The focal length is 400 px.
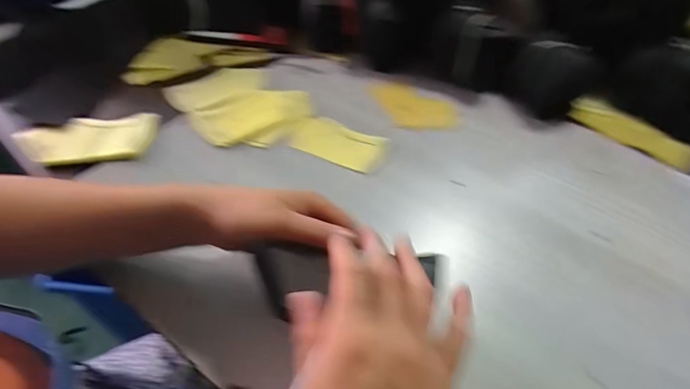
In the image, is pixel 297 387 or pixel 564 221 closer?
pixel 297 387

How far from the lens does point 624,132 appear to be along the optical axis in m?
0.585

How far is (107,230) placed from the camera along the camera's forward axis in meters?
0.328

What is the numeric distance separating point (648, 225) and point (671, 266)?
5.4cm

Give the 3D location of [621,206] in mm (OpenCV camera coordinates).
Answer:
(337, 14, 484)

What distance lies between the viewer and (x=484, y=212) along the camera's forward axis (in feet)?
1.495

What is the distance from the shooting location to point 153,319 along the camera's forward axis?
0.348m

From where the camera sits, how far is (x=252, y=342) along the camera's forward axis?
332mm

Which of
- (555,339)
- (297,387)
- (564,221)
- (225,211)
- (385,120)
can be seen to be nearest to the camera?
(297,387)

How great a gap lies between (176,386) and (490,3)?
70.7 centimetres

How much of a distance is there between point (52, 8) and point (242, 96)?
1.009ft

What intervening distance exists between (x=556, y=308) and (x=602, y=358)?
54 millimetres

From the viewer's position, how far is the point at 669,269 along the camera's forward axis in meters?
0.429

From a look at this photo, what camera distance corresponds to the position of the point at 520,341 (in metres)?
0.368

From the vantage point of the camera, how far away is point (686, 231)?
0.459 meters

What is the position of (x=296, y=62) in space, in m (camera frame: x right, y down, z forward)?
(-0.078, -0.209, 0.630)

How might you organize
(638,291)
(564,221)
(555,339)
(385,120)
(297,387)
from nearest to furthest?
(297,387) → (555,339) → (638,291) → (564,221) → (385,120)

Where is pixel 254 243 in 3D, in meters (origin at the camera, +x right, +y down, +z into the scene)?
(-0.073, 0.040, 0.321)

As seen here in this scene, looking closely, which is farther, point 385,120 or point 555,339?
point 385,120

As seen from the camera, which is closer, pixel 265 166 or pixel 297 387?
pixel 297 387

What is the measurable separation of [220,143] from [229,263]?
17.4 centimetres

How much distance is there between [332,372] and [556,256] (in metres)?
0.334

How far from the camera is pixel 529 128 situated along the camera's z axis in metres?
0.567
